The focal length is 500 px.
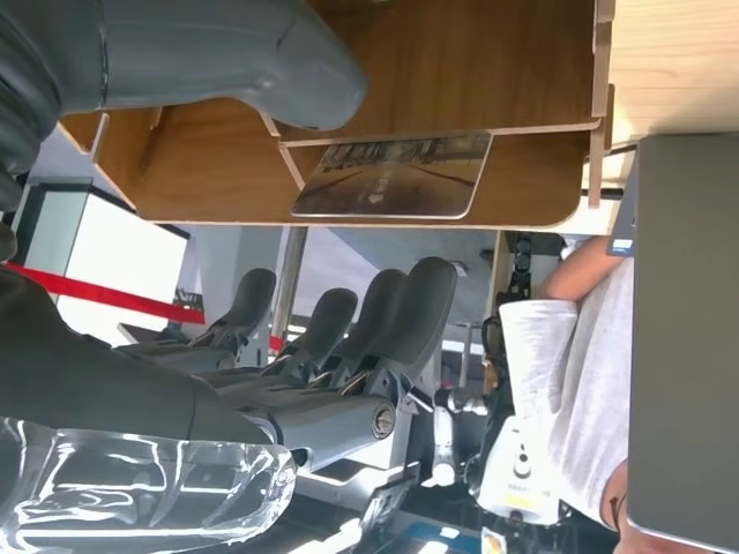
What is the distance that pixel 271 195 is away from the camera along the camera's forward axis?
20.0 cm

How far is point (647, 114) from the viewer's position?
31.6cm

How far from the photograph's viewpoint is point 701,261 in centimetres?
27.5

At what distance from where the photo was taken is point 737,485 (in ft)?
0.696

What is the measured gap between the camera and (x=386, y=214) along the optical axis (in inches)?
5.20

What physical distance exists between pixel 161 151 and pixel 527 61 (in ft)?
0.549

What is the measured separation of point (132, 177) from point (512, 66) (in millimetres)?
174

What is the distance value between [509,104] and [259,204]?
4.13 inches

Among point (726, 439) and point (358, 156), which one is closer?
point (358, 156)

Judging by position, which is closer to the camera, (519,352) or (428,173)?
(428,173)

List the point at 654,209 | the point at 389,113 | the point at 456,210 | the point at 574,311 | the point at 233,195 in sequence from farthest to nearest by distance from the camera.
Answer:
the point at 574,311 → the point at 654,209 → the point at 233,195 → the point at 389,113 → the point at 456,210

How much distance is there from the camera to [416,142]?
15.0 centimetres

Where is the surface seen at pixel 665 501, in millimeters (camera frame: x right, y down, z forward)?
(127, 97, 216)

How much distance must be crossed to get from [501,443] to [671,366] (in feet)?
5.787

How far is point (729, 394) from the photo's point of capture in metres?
0.233

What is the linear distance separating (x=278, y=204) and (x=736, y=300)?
0.233 metres

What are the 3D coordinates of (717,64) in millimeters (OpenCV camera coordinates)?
(182, -111, 265)

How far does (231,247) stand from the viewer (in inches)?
52.73

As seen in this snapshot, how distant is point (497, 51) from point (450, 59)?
0.014 m

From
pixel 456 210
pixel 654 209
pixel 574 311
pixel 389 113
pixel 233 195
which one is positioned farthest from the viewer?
pixel 574 311

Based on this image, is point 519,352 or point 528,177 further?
point 519,352

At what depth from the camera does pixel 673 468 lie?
22.3 cm

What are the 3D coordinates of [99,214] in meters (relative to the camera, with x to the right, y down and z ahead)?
(-1.759, -0.411, 3.174)
